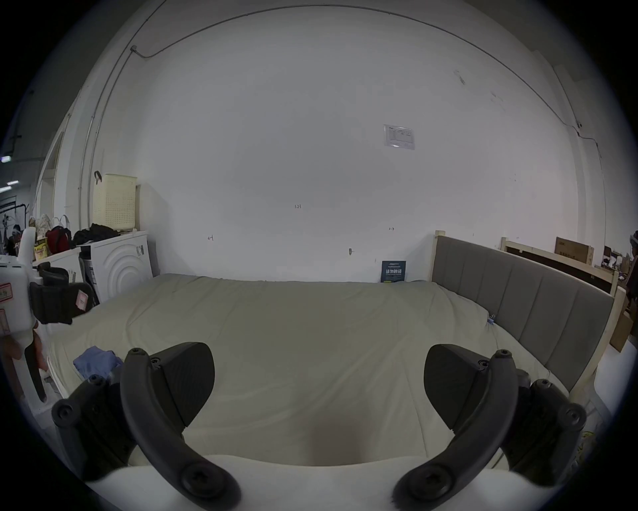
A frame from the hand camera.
Comparing point (210, 238) with point (398, 334), the nearer to the camera is point (398, 334).
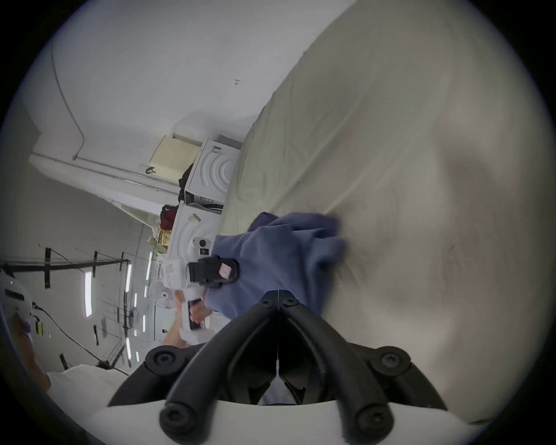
Comparing point (353, 213) with point (180, 287), the nearer to the camera is point (353, 213).
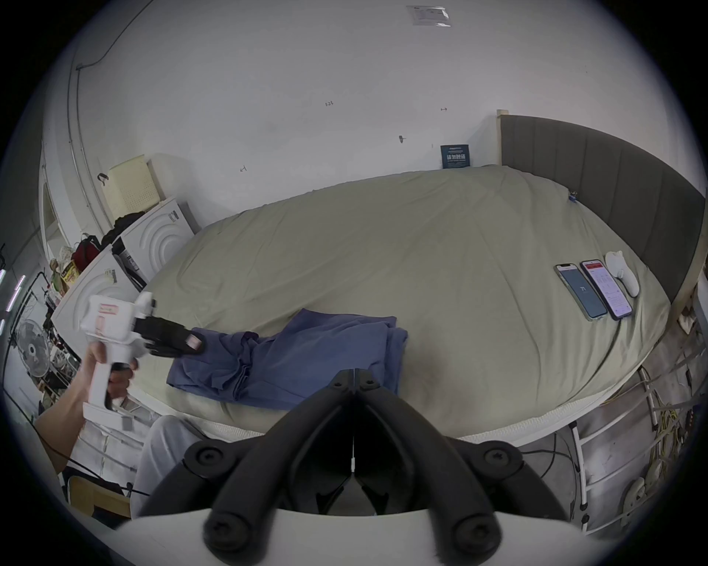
Comparing point (497, 266) with point (522, 173), the nearer to the camera is point (497, 266).
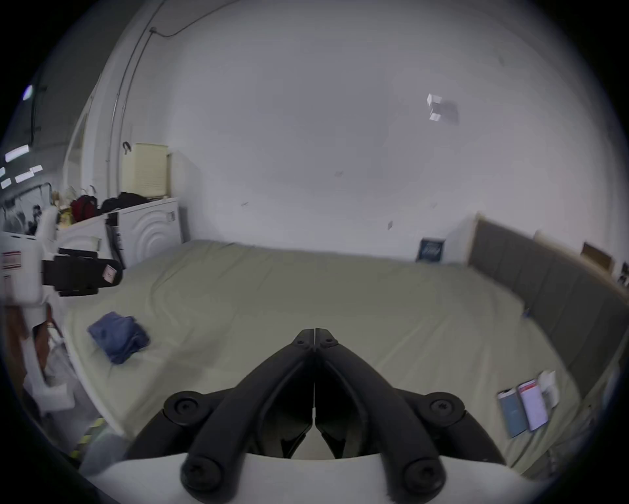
Comparing point (192, 382) with point (343, 204), the nearer to the camera is point (192, 382).
